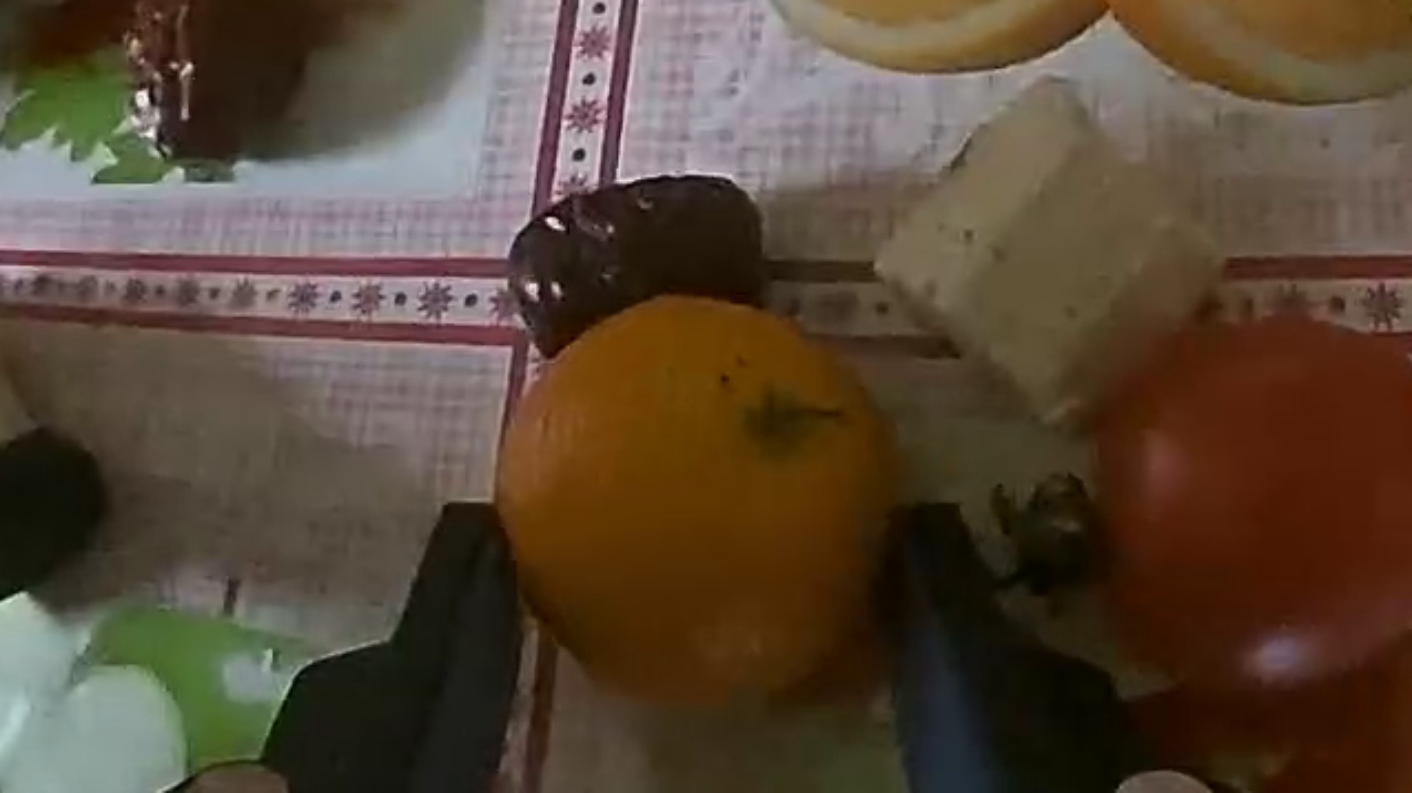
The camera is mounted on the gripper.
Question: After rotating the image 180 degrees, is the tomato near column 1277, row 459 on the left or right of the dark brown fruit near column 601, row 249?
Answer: left

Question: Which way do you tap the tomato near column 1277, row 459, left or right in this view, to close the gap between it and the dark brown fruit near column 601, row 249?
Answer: left

